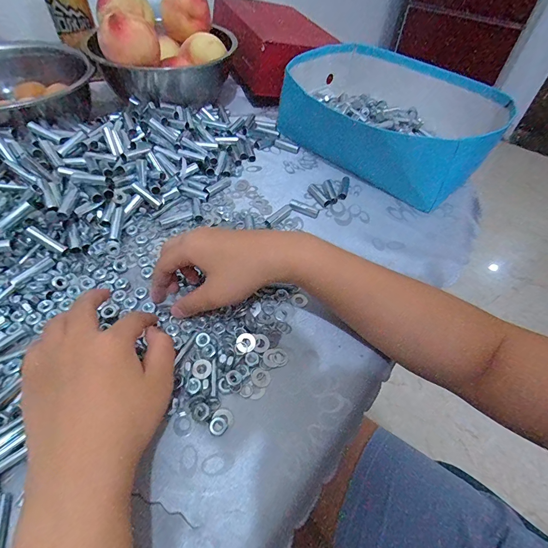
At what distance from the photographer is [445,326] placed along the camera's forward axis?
0.904 ft

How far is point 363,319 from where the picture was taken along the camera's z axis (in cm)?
28.4

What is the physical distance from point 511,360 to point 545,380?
0.078 ft

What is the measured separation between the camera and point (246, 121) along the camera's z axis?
0.515 m

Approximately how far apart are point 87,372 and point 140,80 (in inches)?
18.03

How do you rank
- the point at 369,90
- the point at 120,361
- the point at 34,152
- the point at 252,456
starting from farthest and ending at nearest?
the point at 369,90 > the point at 34,152 > the point at 252,456 > the point at 120,361

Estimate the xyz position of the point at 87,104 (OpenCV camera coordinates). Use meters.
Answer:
(-0.272, -0.249, 0.479)

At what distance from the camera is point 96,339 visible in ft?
0.694

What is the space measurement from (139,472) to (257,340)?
130 mm

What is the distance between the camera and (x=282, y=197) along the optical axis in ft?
1.439

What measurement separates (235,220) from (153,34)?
0.305 m

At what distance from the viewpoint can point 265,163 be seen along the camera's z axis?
47.8 centimetres

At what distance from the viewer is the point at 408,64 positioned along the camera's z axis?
21.26 inches

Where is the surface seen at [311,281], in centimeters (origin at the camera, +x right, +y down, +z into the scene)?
(3.1, 0.6, 27.1)

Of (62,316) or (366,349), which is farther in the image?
(366,349)

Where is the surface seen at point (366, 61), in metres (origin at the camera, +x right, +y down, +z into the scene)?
(0.158, -0.363, 0.559)

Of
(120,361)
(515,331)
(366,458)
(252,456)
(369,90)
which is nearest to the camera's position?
(120,361)

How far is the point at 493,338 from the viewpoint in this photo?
0.275 meters

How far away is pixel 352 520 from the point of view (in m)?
0.405

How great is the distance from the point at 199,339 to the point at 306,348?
0.097 m

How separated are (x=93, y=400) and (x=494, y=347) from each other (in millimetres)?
297

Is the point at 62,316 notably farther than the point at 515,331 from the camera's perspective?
No

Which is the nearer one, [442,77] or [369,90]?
[442,77]
